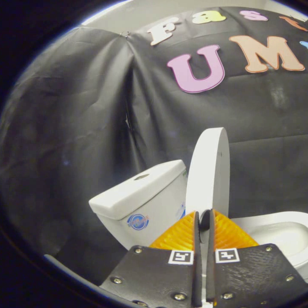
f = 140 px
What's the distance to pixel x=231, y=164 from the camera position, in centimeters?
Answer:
58.7
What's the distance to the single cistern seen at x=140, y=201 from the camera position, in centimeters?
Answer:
27.2
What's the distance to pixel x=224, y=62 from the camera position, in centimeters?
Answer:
49.6
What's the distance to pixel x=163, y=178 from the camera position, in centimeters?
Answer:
34.4
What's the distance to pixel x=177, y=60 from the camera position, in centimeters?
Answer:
65.8
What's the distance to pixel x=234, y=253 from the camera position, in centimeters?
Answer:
5.1
